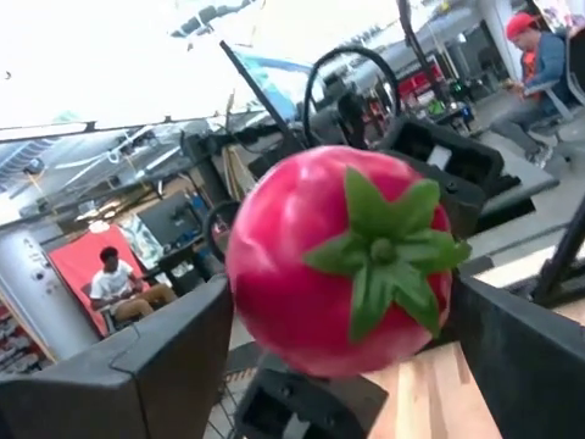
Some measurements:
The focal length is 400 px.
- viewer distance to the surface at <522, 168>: 36.1 inches
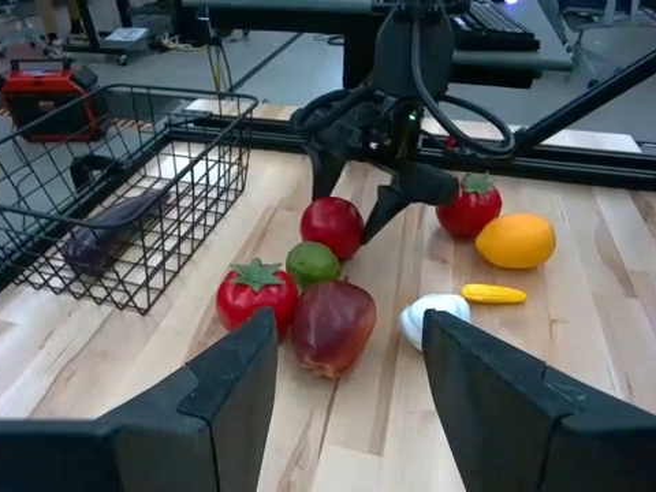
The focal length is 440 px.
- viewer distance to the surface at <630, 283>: 18.0 inches
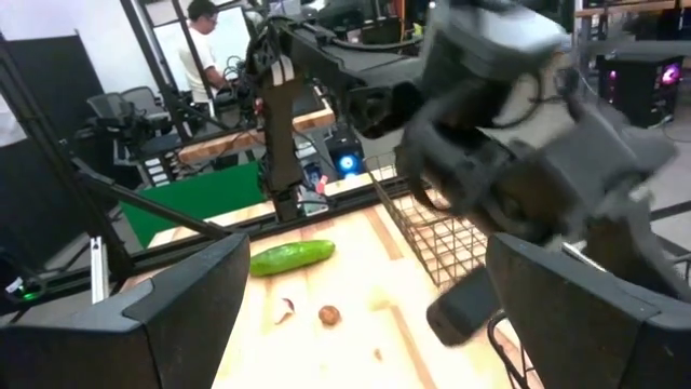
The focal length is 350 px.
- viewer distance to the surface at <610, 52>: 111.5 inches
